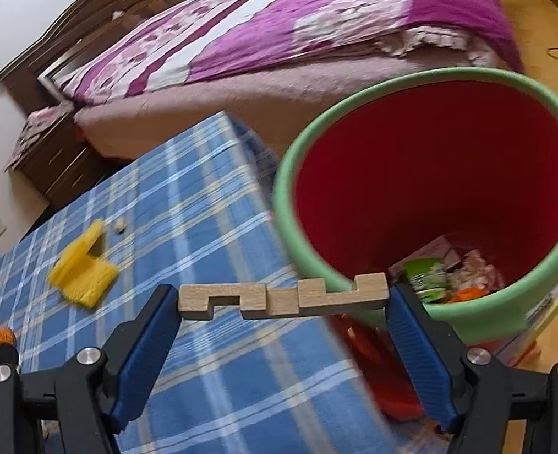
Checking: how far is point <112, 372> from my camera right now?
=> 68 mm.
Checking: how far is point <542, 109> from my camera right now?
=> 197 mm.
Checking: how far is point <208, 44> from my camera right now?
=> 1022 mm.
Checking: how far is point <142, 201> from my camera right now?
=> 400 mm.
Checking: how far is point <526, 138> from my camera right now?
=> 235 mm.
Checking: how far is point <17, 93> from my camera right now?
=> 1452 mm.
